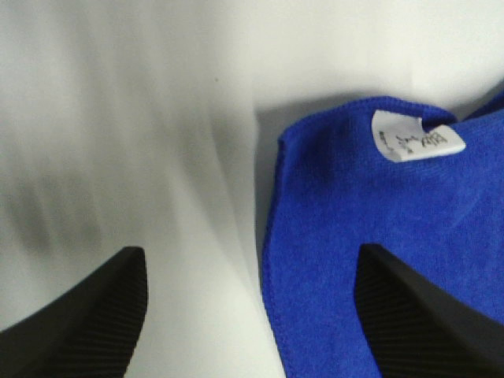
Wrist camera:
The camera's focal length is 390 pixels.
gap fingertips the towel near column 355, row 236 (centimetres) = 7.1
